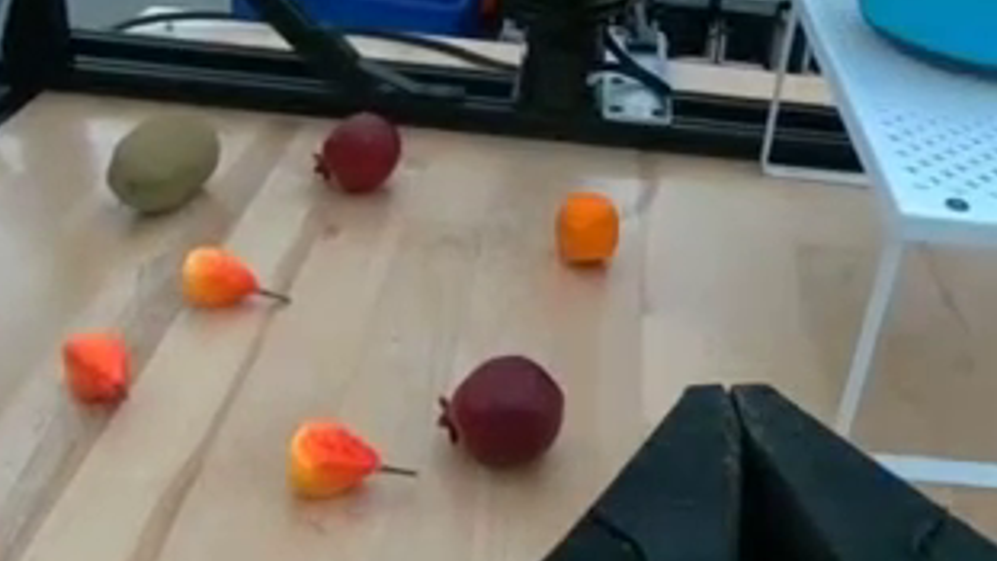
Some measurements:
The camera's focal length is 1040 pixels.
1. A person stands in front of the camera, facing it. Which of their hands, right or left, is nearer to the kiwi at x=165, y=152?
right
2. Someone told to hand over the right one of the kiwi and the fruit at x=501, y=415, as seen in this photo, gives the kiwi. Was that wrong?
yes
